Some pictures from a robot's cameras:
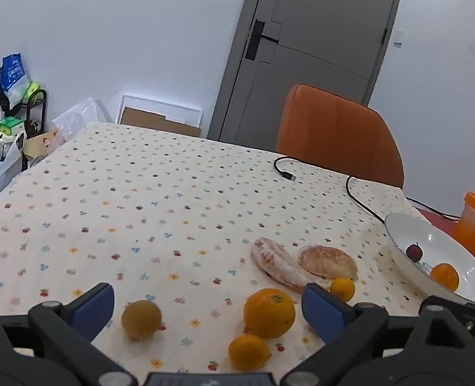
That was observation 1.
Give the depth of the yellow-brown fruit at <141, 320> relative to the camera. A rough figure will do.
about 18 cm

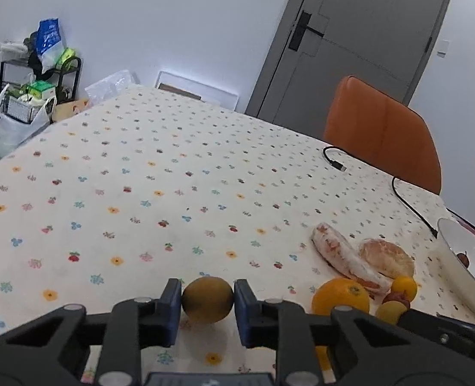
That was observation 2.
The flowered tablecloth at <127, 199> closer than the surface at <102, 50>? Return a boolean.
true

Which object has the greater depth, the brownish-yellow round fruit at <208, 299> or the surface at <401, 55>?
the surface at <401, 55>

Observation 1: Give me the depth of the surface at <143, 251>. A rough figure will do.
about 27 cm

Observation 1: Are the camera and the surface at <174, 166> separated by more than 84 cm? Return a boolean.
false

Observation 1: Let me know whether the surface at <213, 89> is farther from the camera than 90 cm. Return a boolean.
true

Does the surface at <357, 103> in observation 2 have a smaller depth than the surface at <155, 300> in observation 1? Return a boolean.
false

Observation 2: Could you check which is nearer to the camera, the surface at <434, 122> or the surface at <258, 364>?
the surface at <258, 364>

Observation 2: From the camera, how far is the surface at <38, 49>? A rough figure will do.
about 132 cm

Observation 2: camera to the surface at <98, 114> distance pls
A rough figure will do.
about 35 cm

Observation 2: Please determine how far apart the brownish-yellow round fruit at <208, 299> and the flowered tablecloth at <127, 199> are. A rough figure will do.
about 13 cm

